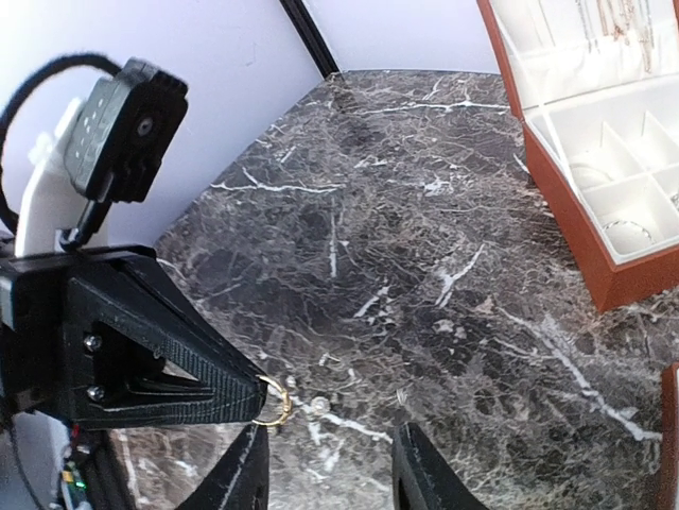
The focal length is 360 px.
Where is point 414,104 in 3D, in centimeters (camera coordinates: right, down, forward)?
(12.1, -21.7, 48.2)

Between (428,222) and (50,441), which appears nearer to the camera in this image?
(428,222)

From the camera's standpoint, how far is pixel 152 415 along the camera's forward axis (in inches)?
4.36

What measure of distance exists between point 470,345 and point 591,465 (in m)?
0.126

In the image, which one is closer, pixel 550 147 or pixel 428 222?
pixel 550 147

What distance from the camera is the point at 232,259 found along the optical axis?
0.444 meters

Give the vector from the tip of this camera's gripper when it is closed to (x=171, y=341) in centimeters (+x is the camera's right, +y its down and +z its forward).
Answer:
(-5.2, -2.4, 1.5)

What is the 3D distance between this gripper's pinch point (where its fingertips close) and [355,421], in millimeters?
178

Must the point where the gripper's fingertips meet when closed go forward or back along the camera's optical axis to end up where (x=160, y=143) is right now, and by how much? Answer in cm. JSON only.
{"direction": "forward", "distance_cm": 3.6}

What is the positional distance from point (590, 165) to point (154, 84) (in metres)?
0.360

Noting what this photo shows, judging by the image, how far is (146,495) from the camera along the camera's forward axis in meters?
0.281

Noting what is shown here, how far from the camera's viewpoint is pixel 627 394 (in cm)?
17.2

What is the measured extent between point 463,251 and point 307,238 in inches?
6.90

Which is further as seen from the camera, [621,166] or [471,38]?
[471,38]

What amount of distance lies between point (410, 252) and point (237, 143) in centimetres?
47.6

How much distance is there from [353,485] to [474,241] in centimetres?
22.3

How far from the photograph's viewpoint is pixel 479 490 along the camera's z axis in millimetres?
186

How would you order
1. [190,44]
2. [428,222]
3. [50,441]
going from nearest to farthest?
[428,222], [50,441], [190,44]

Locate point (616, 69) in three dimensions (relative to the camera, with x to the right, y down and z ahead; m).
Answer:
(0.278, -0.180, 0.243)

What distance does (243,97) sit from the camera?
2.125 ft

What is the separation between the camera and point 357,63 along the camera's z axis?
0.672m

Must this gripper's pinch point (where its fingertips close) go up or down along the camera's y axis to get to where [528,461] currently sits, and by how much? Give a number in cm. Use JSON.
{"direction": "down", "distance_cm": 7.9}

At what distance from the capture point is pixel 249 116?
26.35 inches

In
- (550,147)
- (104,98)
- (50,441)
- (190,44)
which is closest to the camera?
(104,98)

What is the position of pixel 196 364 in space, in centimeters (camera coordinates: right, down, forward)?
(-4.3, 3.5, 11.0)

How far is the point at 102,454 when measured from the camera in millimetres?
336
